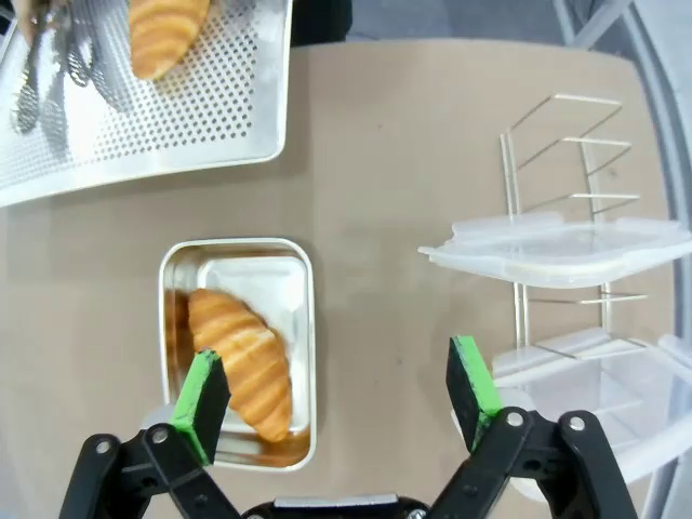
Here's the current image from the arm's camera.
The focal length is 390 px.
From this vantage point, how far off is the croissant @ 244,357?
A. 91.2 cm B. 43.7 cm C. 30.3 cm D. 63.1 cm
C. 30.3 cm
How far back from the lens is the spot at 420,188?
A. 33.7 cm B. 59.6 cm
A. 33.7 cm
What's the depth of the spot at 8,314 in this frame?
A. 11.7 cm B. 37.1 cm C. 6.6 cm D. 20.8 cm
B. 37.1 cm
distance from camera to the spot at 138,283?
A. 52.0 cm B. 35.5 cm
B. 35.5 cm
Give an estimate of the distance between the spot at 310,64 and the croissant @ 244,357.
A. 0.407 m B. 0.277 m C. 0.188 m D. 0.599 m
B. 0.277 m
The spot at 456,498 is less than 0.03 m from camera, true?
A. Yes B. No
B. No
